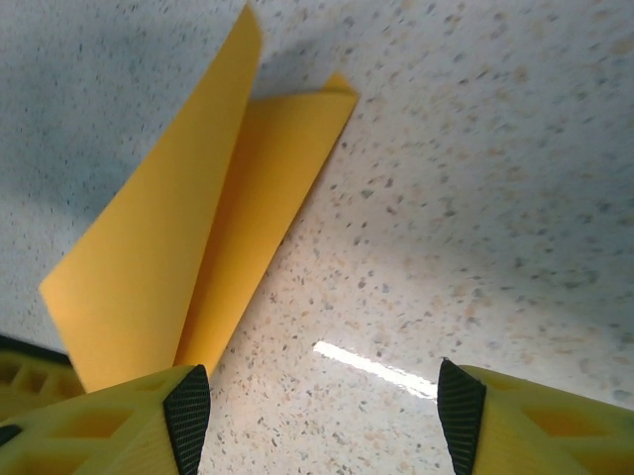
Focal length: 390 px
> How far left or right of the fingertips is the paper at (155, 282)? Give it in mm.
52mm left
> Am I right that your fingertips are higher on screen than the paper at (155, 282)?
no
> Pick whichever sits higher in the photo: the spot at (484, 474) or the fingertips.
the fingertips
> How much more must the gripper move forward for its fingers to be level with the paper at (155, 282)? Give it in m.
0.033m
